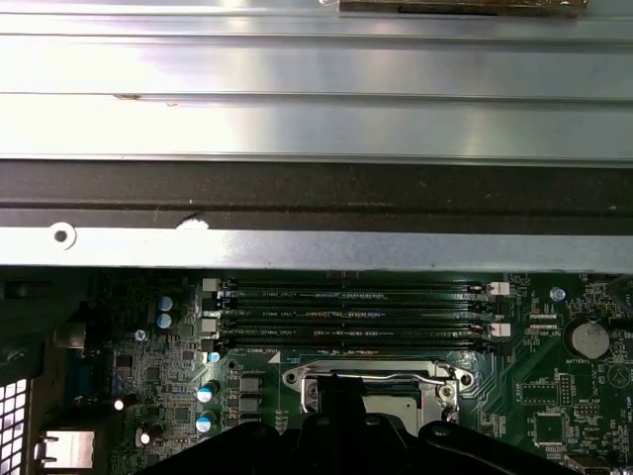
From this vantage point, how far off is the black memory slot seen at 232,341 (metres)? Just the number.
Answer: 0.206
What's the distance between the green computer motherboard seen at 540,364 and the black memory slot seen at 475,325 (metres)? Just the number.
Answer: 0.044
